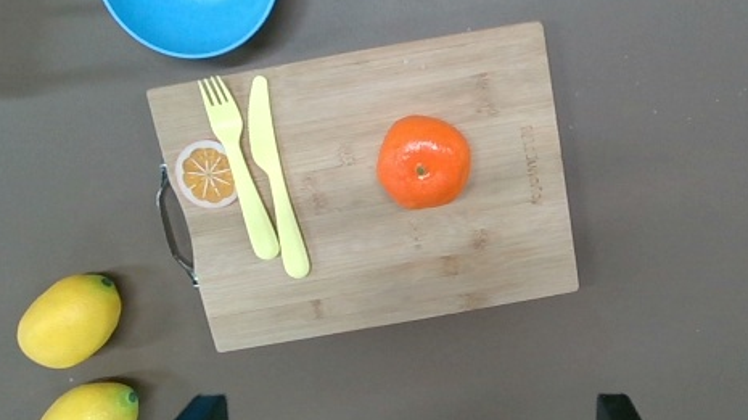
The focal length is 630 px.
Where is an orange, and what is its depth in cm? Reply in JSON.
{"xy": [425, 153], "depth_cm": 47.0}
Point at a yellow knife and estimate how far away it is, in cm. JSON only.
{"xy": [261, 121], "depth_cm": 51.1}
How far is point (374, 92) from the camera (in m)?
0.514
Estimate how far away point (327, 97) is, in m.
0.513
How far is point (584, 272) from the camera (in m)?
0.565
